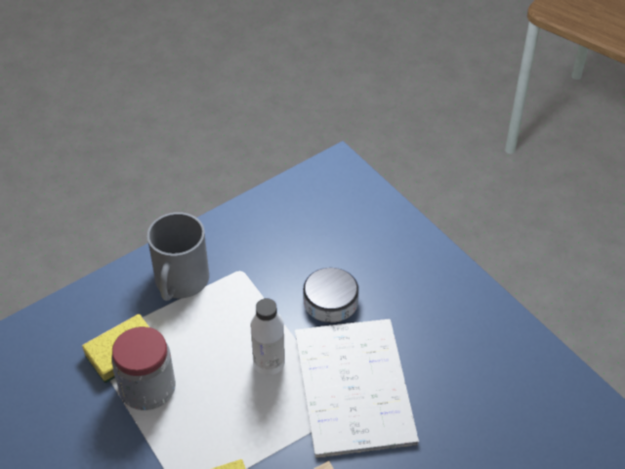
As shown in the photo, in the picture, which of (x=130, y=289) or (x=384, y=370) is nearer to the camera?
(x=384, y=370)

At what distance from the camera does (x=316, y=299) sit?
1.596 m

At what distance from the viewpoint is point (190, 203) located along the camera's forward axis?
275.5 centimetres

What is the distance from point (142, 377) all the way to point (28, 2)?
2.177 metres

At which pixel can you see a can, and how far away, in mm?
[330,294], 1602 mm

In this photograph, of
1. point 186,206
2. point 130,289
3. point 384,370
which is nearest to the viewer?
point 384,370

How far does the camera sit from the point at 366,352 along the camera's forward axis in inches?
61.56

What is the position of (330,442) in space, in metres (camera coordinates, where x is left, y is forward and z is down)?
(-0.025, 1.466, 0.285)

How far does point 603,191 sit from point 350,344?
1426 millimetres

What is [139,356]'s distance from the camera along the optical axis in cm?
144.9

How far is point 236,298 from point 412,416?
334 mm

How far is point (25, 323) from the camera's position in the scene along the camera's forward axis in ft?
5.281

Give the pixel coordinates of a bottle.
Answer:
(268, 338)

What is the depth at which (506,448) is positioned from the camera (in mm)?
1470

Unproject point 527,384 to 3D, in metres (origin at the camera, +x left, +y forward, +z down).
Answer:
(-0.311, 1.539, 0.216)

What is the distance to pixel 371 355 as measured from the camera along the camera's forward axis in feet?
5.119

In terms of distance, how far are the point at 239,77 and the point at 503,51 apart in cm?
78.4

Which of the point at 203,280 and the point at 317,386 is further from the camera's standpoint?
the point at 203,280

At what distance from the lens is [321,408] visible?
1.500 metres
